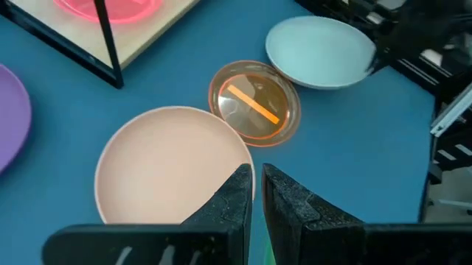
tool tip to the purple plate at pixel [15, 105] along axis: 18.6 cm
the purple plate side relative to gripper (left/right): left
